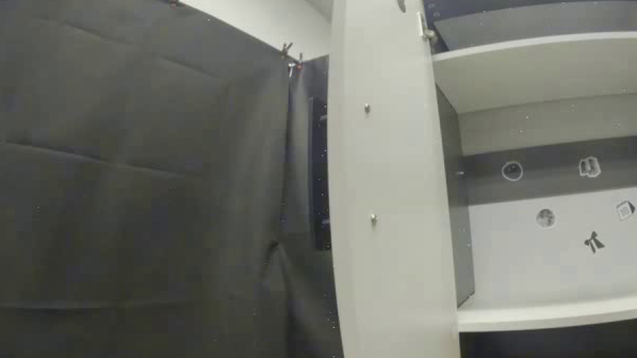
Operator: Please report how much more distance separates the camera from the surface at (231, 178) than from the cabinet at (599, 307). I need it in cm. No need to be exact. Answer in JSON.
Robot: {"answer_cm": 78}
